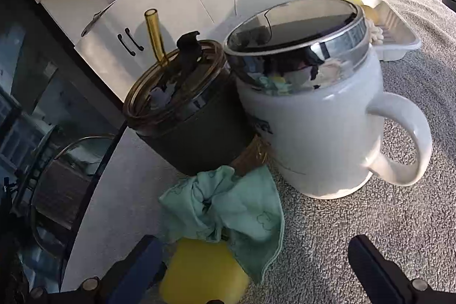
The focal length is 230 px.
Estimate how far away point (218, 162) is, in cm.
16.1
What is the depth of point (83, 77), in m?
0.897
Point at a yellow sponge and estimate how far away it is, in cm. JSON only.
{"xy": [202, 273], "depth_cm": 13.6}
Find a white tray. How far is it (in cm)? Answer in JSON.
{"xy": [401, 39], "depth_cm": 20.6}
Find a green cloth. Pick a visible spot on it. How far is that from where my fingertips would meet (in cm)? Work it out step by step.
Where the fingertips would meet: at (256, 234), depth ≈ 12.9 cm
Green cloth: at (211, 206), depth ≈ 13.1 cm
Ahead = object depth - fingertip depth = 13.1 - 12.9 = 0.2 cm
Right of the fingertips ≈ -2.6 cm
Down from the fingertips ≈ -1.6 cm
Total distance = √(ahead² + right² + down²) = √(0.2² + (-2.6)² + (-1.6)²) = 3.1 cm
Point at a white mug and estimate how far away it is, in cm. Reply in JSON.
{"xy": [324, 136], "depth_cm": 10.7}
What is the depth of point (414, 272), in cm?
10.9
